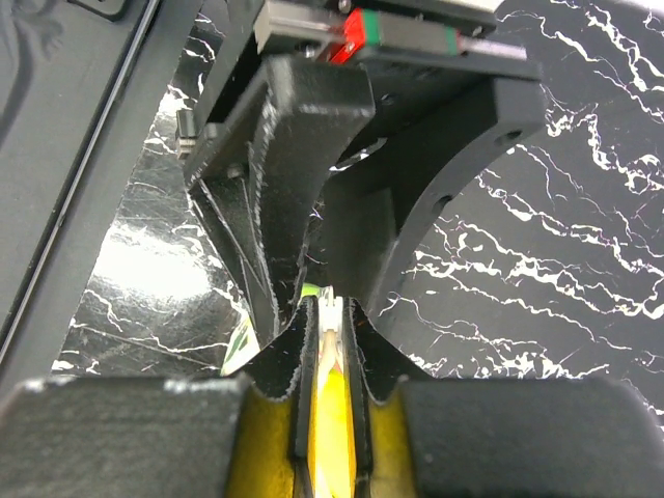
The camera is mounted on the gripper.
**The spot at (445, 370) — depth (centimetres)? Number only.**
41.3

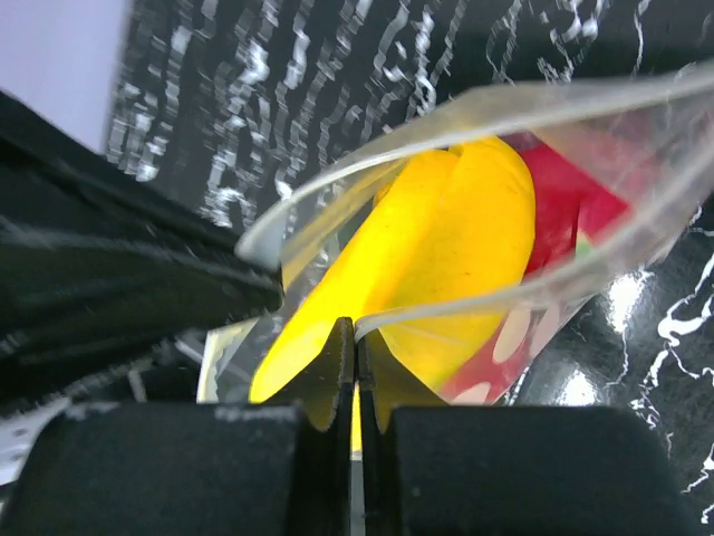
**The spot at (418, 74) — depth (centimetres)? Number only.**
36.9

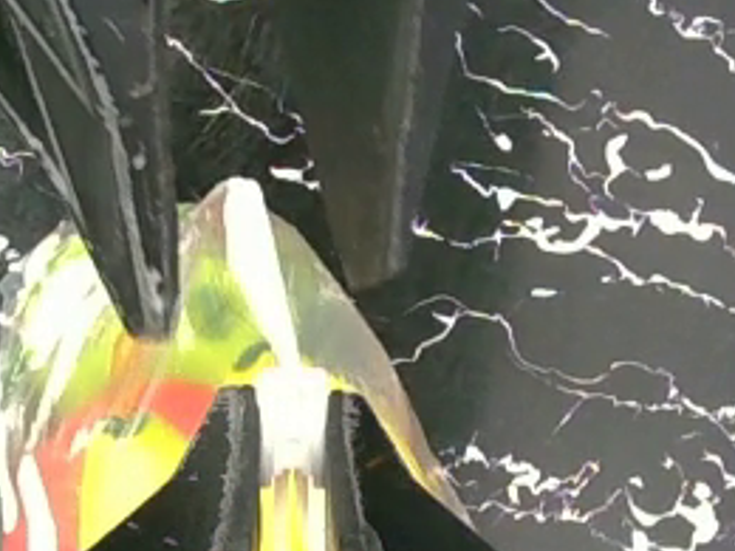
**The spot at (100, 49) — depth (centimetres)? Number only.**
13.7

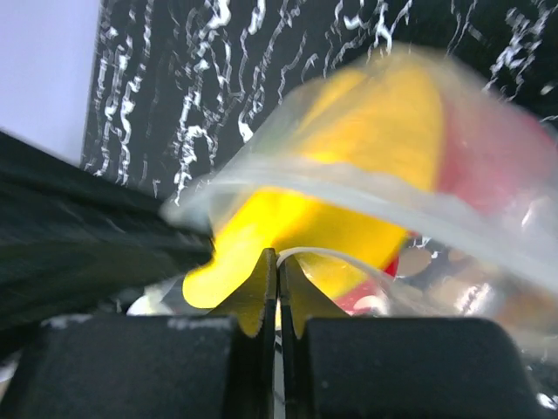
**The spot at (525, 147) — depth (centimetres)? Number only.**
23.9

